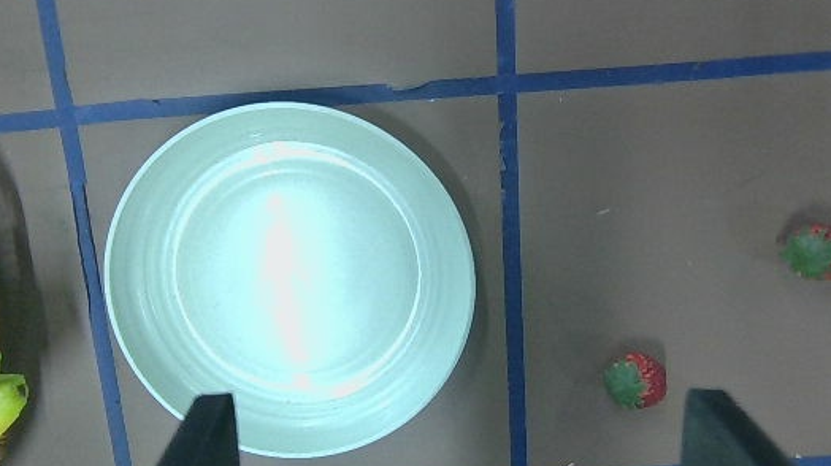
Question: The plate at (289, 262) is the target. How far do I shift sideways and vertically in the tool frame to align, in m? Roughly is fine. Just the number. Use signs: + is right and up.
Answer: [-0.08, -0.03]

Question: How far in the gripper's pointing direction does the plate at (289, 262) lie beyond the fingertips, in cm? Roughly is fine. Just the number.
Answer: 25

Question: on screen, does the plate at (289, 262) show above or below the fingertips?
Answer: above

